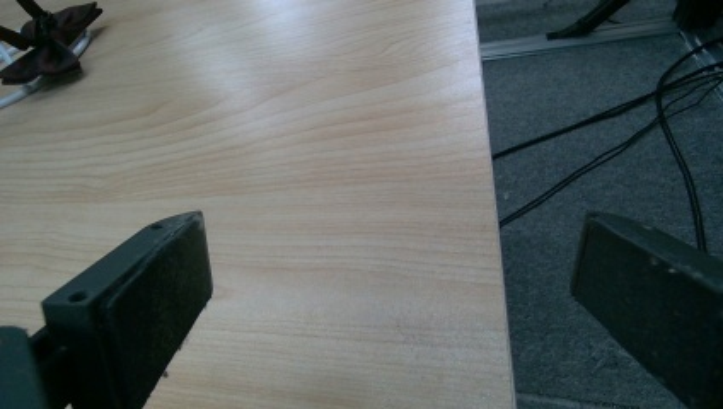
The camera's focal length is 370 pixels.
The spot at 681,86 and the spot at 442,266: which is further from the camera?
spot at 681,86
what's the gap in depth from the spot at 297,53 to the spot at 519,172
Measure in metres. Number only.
0.704
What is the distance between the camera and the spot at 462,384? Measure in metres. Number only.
0.106
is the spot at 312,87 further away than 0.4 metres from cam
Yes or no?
no
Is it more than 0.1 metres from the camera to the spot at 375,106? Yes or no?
yes
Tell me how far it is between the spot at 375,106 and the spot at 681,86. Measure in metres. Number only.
1.160
